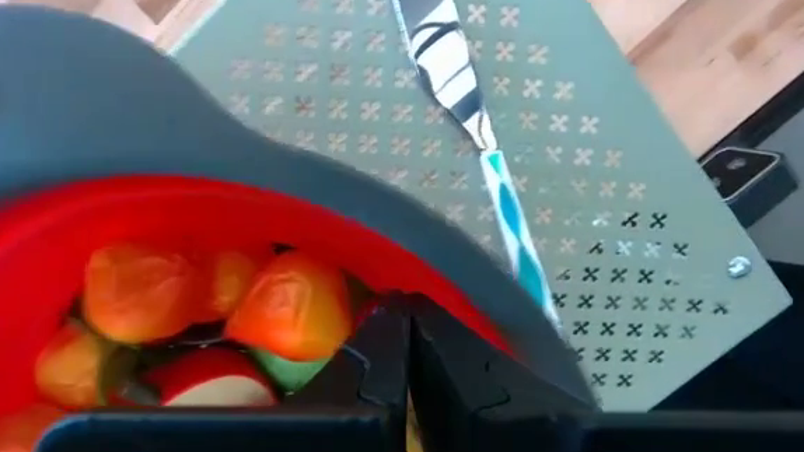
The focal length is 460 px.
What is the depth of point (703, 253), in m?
0.180
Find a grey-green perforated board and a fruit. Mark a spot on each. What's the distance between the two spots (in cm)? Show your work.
Grey-green perforated board: at (294, 52), depth ≈ 15.4 cm
Fruit: at (292, 321), depth ≈ 13.1 cm
Gap across the image ≈ 8.7 cm
Depth gap = 15.4 - 13.1 = 2.3 cm
Total distance = √(gap across the image² + depth gap²) = √(8.7² + 2.3²) = 9.0 cm
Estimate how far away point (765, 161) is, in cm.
29.1
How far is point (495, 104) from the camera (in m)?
0.163
